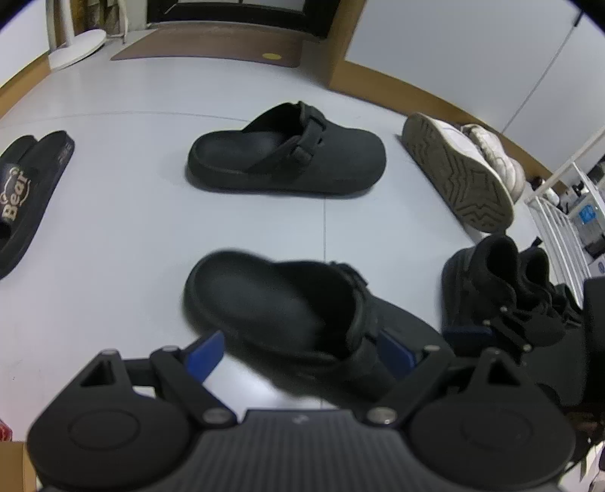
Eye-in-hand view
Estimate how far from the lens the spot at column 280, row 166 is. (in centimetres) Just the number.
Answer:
32.6
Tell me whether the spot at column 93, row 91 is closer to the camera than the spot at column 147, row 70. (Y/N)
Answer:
Y
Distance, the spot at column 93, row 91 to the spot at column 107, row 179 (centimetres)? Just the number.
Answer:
36.4
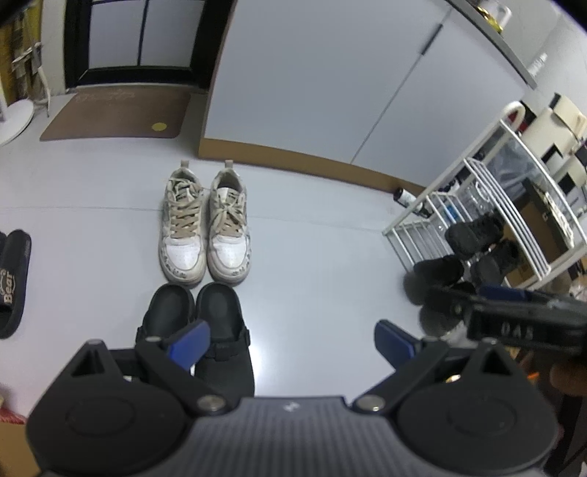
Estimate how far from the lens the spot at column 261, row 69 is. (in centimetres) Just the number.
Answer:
56.3
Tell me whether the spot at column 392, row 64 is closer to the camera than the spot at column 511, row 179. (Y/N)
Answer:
Y
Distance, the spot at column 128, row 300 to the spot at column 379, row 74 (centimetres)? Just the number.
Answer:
85.3
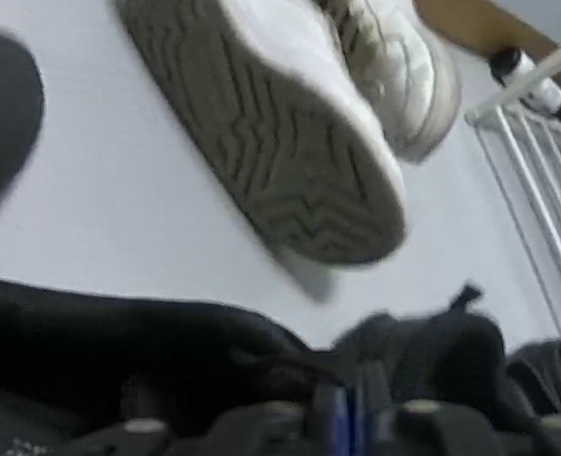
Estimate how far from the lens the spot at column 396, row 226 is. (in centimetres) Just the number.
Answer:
39.8
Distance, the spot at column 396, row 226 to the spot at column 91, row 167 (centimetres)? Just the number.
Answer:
19.9
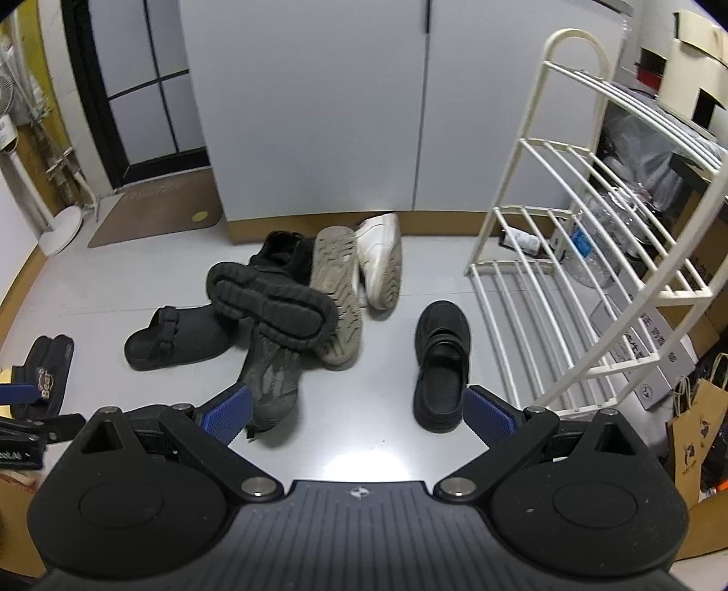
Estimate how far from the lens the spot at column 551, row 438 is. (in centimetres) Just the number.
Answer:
7.8
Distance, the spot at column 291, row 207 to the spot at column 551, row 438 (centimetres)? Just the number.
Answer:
82.7
